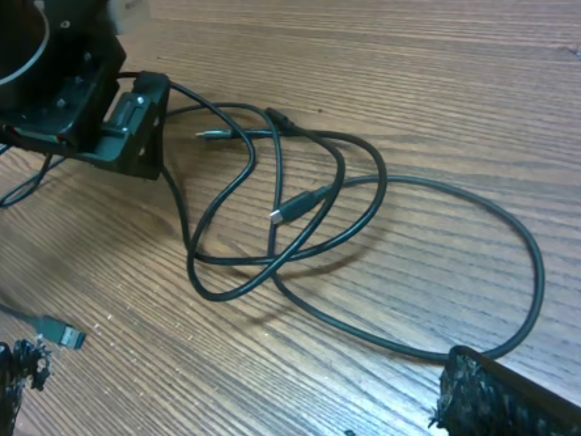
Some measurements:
Query: how far do the fingers have to go forward to get to the small plug @ 59,331
Result: 6 inches
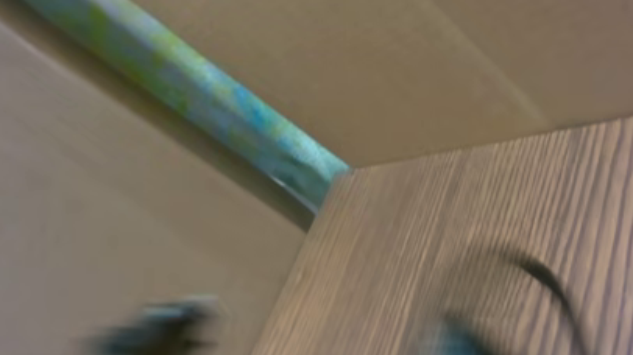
Query: how far do the fingers have to go forward to get to the teal strip @ 229,111
Result: 15 inches
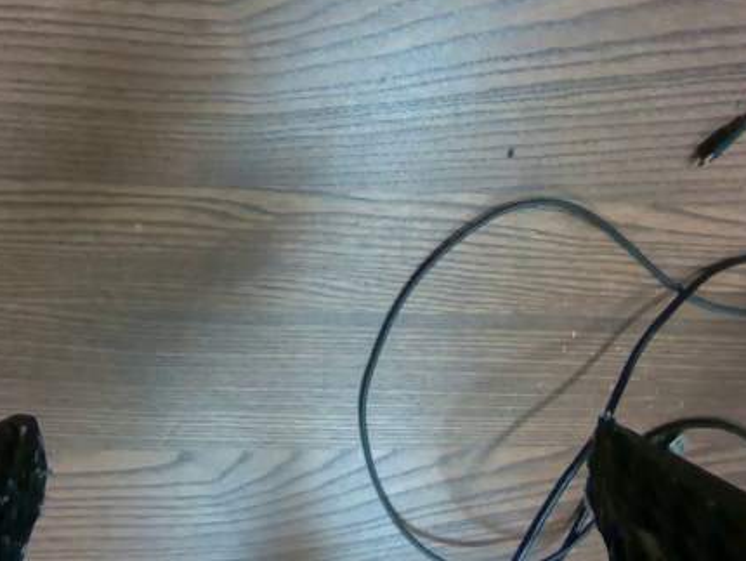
Query: how far do the fingers have to go forward to get to the small plug @ 710,150
Result: 10 inches
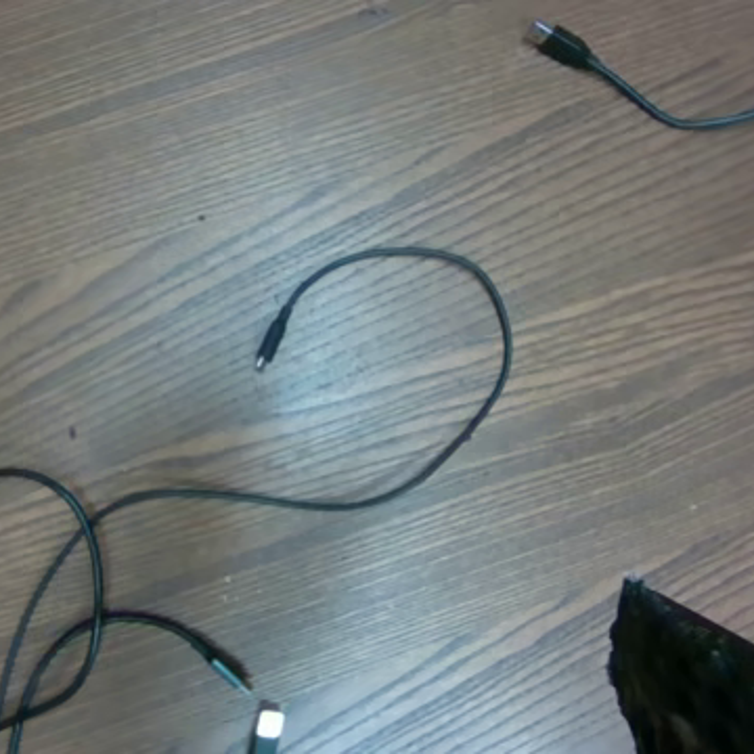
Query: how far do the fingers have to go forward to get to the small plug @ 549,38
Result: 16 inches
